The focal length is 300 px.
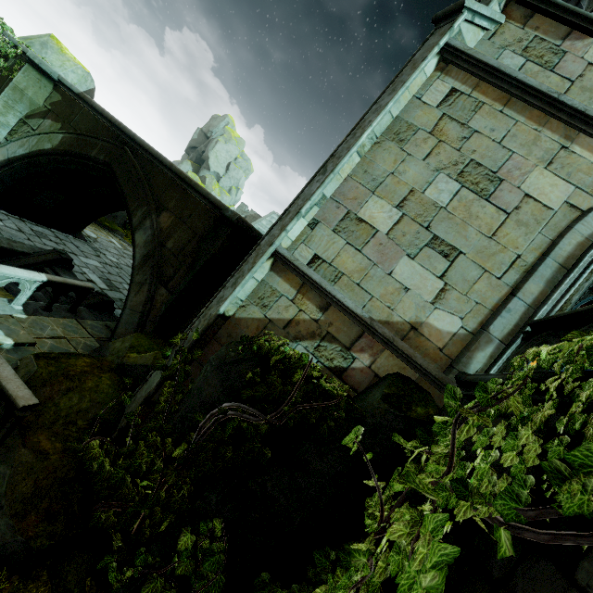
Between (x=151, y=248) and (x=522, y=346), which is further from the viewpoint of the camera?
(x=151, y=248)

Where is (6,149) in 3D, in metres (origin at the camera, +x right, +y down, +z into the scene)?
(-9.41, -4.77, 9.63)

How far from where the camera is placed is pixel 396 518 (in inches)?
107

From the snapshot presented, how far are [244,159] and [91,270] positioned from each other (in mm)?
43449

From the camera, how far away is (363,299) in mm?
4801

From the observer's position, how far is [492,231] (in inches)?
181

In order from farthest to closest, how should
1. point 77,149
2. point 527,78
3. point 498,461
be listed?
point 77,149, point 527,78, point 498,461

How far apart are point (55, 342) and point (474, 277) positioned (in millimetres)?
8621

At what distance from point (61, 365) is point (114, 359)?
3.69ft

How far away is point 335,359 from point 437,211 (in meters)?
2.89

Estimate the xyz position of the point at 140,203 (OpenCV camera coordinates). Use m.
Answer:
(-4.48, -2.67, 8.50)

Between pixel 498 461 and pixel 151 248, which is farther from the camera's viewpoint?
pixel 151 248

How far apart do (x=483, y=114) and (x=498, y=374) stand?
4241mm

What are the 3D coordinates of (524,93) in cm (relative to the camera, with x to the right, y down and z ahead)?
(367, -326, 476)

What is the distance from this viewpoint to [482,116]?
4875 mm

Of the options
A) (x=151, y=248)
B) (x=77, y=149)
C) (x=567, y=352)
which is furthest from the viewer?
(x=77, y=149)

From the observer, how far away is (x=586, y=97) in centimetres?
485

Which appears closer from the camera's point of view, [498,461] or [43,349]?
[498,461]

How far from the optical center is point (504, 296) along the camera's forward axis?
446 centimetres

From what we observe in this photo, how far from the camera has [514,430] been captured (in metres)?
2.24

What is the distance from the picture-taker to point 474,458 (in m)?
2.95

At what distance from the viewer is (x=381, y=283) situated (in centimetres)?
479

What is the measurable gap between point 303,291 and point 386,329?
147 centimetres
